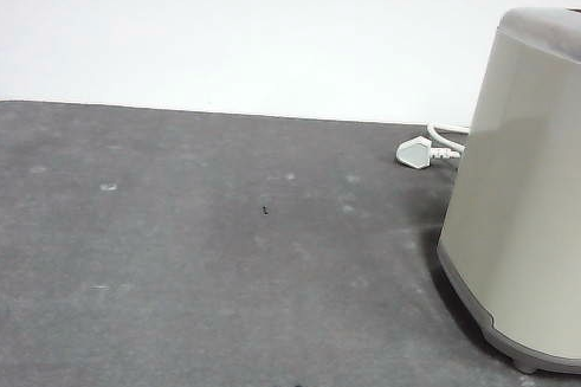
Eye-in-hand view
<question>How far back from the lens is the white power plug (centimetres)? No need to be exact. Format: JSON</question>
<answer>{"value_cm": 59}</answer>
